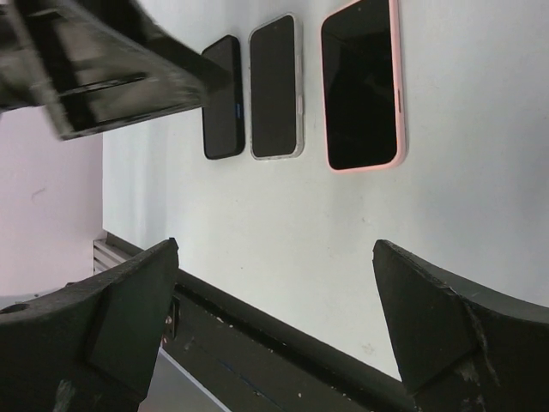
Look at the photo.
[request] Quick one: depth of the black-screened phone @ <360, 81>?
[reply] roughly 0.294 m
[request] In this picture, how far from the camera is the point at <133, 177>?
[reply] roughly 0.657 m
[request] Please compute the straight-line distance between the black-screened phone @ <360, 81> and the point at <71, 76>.
[reply] roughly 0.220 m
[request] Please give distance of the point at <453, 18> from the point at <133, 177>.
[reply] roughly 0.589 m
[request] In this image, which is closer: the point at <453, 18> or the point at <371, 393>?
[reply] the point at <453, 18>
[request] The point at <184, 148> is how far from the point at <526, 273>?
[reply] roughly 0.450 m
[request] Roughly how far is the point at <371, 393> from the point at <387, 245> in the actual scene?
[reply] roughly 0.249 m
